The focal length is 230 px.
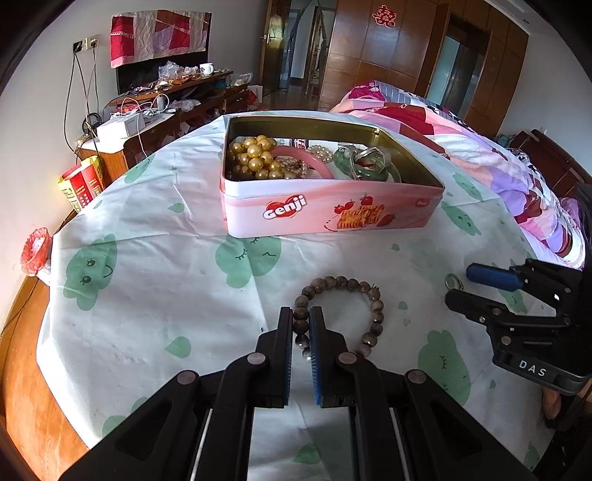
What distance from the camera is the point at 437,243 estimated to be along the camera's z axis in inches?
7.61

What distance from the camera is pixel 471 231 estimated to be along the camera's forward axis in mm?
218

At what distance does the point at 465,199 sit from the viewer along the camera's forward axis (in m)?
0.265

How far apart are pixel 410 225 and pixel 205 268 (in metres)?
0.182

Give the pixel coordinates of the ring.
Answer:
(453, 281)

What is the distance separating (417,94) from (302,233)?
10.249ft

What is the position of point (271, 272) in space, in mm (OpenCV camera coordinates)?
(-18, 11, 148)

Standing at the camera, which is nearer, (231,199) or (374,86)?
(231,199)

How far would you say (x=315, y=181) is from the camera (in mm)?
142

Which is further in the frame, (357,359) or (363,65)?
(363,65)

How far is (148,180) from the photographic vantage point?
0.183 m

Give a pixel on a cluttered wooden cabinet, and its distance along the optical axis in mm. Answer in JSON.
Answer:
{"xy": [159, 115], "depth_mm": 835}

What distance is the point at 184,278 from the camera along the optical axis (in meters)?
0.129

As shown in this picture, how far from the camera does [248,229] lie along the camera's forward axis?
0.525 feet

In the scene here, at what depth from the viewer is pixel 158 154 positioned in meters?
0.217

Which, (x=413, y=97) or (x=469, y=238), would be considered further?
(x=413, y=97)

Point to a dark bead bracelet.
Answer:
[355, 292]

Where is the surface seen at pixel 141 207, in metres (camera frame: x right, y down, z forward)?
(-0.132, -0.040, 0.155)

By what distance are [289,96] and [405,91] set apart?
2.156 m

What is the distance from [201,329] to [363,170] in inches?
8.33

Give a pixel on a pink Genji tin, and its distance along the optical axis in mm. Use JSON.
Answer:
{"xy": [333, 215], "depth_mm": 168}
